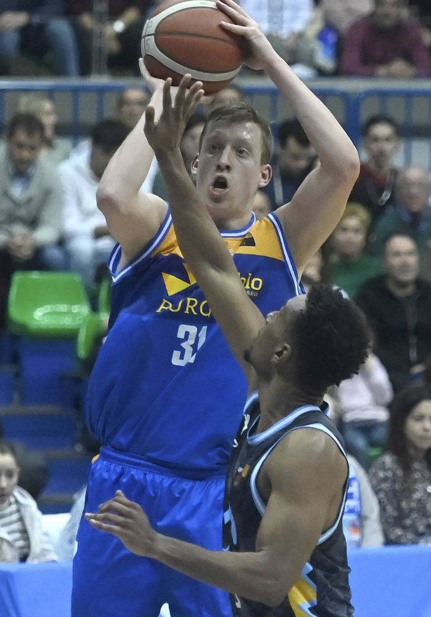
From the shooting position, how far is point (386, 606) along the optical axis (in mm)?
11161

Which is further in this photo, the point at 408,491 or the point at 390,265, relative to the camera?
the point at 390,265

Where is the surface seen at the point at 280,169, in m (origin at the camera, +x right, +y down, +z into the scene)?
(0.44, -0.95, 17.47)

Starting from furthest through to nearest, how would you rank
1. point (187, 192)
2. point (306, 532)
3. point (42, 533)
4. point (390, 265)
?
point (390, 265)
point (42, 533)
point (187, 192)
point (306, 532)

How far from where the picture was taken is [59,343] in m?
16.7

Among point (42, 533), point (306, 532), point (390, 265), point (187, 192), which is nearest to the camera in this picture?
point (306, 532)

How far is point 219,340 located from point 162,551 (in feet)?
7.02

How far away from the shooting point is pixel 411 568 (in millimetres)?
11396

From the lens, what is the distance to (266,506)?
19.6 feet

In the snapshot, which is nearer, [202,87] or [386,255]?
[202,87]

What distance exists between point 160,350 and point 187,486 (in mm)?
422

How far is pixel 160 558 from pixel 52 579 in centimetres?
492

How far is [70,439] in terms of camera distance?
54.3 ft

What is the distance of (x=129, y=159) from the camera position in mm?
7696

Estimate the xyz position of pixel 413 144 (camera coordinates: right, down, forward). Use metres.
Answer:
(1.57, -1.30, 20.30)

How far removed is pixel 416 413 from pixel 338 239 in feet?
10.2

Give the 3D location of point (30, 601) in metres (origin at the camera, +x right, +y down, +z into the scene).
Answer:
(-0.76, 1.21, 10.51)

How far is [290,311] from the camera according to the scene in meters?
6.11

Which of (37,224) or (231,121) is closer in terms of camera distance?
(231,121)

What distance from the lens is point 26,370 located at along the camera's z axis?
659 inches

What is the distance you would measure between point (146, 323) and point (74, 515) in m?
3.99

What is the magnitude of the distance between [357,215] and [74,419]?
2262 millimetres

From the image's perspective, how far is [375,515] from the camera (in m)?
13.0
